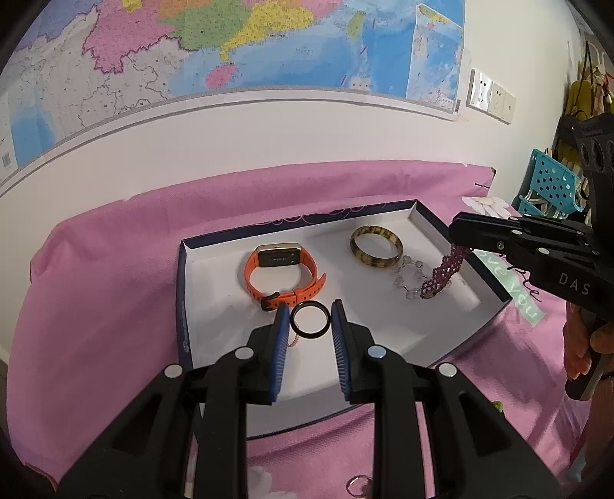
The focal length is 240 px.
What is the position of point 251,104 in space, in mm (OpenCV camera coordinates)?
(-70, -176, 248)

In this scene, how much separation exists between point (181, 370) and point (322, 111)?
0.323 meters

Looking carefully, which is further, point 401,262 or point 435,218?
point 435,218

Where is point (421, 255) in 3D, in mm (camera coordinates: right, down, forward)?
(135, 10, 260)

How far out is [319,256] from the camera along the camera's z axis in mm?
248

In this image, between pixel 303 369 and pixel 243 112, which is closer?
pixel 303 369

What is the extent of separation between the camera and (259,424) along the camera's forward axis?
0.409ft

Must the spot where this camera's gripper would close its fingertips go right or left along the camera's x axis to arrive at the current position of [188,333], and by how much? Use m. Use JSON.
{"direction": "left", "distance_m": 0.091}

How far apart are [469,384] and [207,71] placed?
13.17 inches

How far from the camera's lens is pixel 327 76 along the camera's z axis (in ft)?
0.824

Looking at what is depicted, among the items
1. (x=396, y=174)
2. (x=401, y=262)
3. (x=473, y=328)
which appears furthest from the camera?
(x=396, y=174)

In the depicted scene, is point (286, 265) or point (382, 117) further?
point (382, 117)

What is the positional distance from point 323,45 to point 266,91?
9.8cm

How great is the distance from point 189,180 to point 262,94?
5.81 inches

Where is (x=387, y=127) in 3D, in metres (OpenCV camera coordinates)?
(0.126, -0.194, 0.331)

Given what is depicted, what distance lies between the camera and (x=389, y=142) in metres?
0.353

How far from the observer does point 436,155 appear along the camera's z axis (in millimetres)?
403

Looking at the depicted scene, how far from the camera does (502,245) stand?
0.359 ft

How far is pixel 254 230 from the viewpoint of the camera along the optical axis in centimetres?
23.9

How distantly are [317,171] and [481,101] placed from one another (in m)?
0.420

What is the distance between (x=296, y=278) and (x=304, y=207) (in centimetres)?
9.4

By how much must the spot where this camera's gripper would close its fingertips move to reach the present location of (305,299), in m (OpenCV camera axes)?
(-0.002, 0.009, 0.067)

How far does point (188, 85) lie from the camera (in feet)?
0.658

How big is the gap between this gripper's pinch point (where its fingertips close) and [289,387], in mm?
70

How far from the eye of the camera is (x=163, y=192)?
26.1 centimetres

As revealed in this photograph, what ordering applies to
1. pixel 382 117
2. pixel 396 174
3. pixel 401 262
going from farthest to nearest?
pixel 396 174 > pixel 382 117 > pixel 401 262

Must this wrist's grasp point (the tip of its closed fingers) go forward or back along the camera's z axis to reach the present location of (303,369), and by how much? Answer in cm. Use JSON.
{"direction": "forward", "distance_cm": 2.9}
